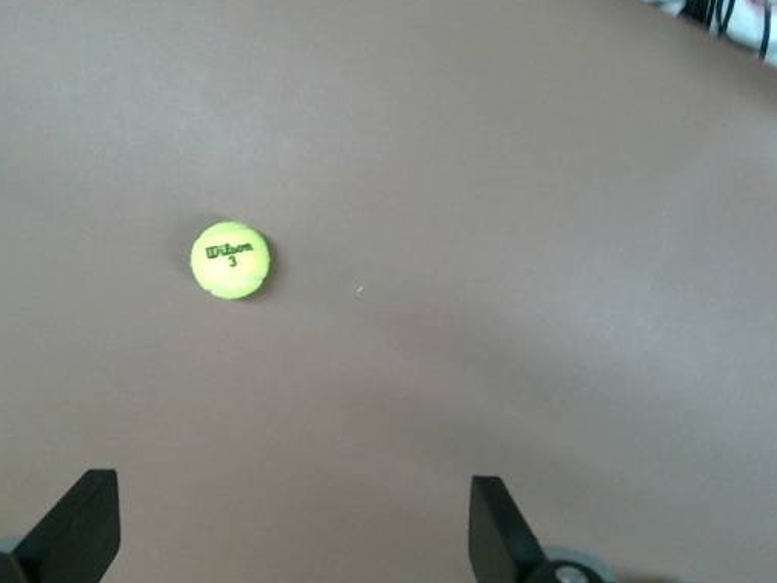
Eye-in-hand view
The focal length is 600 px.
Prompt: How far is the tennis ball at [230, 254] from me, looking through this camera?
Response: 51.3 cm

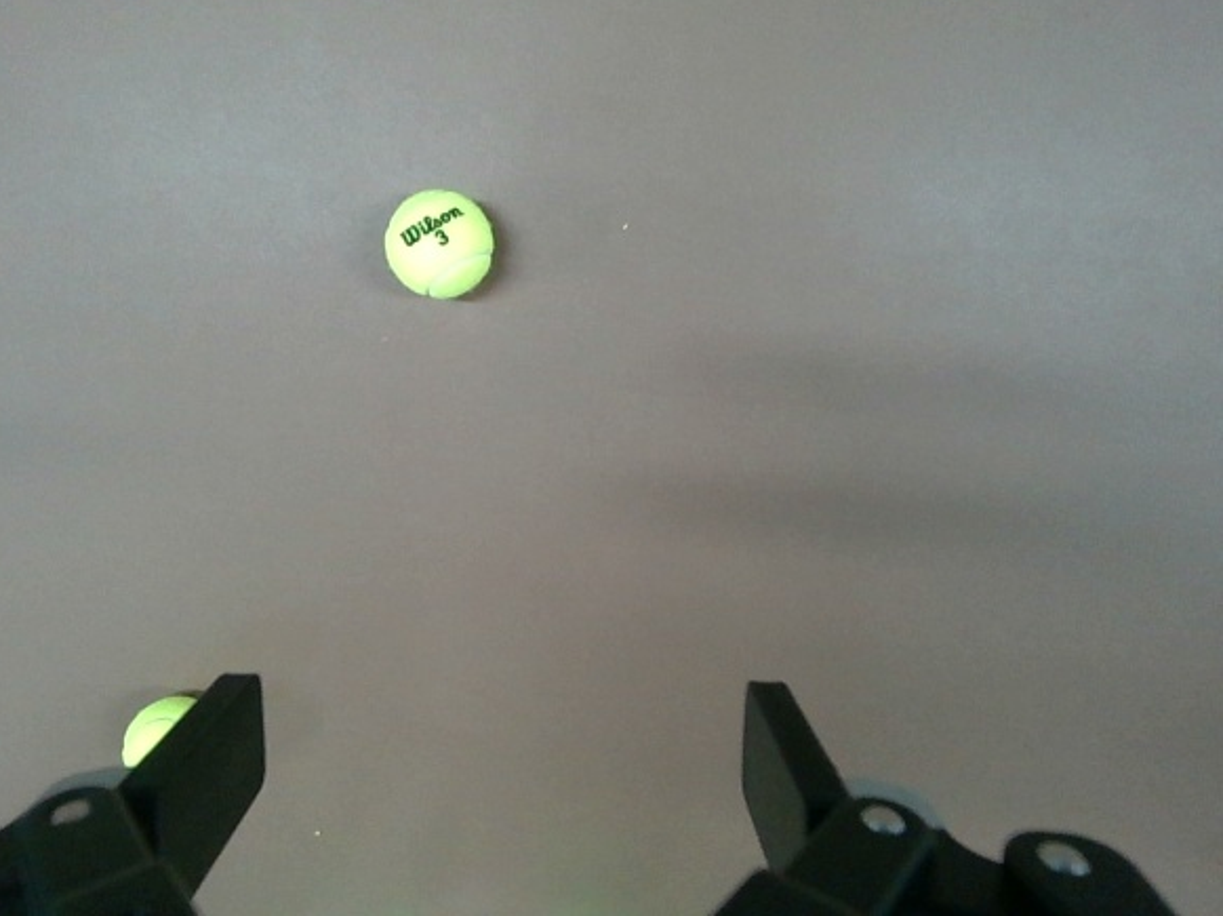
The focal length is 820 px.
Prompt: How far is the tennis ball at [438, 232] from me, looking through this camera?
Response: 50.0 cm

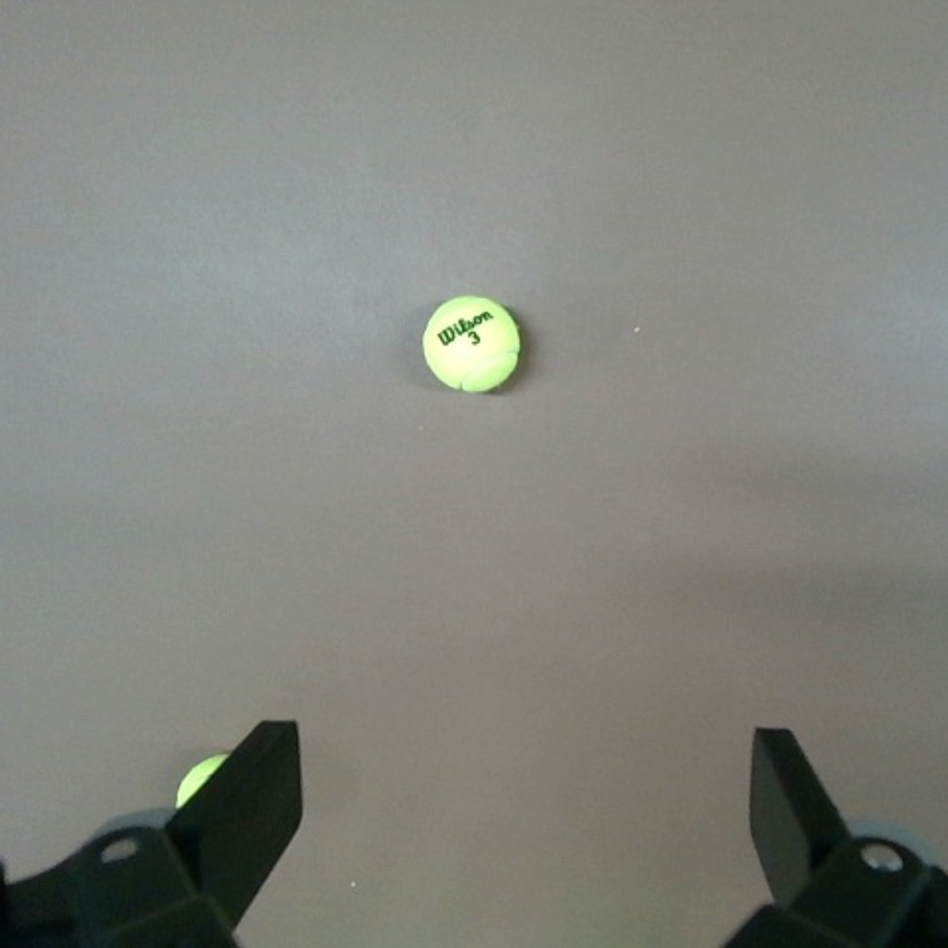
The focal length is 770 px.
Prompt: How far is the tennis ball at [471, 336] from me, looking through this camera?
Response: 53.0 cm

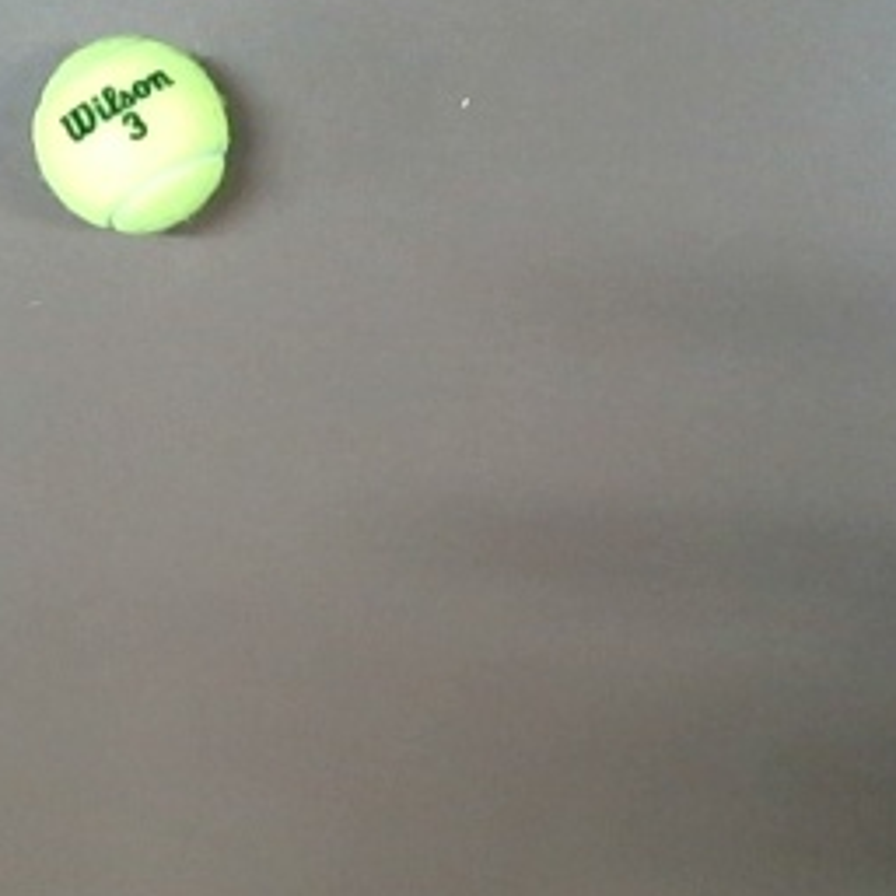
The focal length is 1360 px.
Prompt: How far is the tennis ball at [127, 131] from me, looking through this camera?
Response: 46.0 cm

